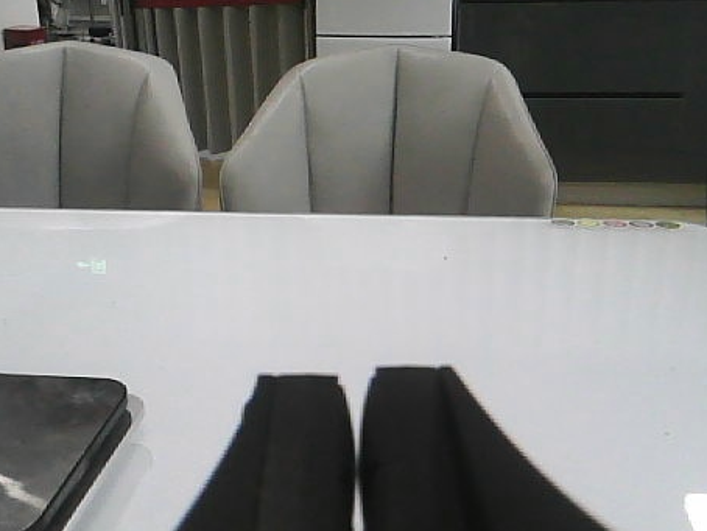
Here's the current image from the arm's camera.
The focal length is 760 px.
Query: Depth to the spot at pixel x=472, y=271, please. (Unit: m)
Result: 0.74m
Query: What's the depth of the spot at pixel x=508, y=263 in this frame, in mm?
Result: 755mm
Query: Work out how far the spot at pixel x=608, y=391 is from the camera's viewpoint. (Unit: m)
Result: 0.54m
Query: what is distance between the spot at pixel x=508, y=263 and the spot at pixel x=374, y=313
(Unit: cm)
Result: 17cm
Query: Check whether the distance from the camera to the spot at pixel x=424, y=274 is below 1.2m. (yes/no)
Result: Yes
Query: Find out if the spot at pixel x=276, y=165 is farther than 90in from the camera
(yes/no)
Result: No
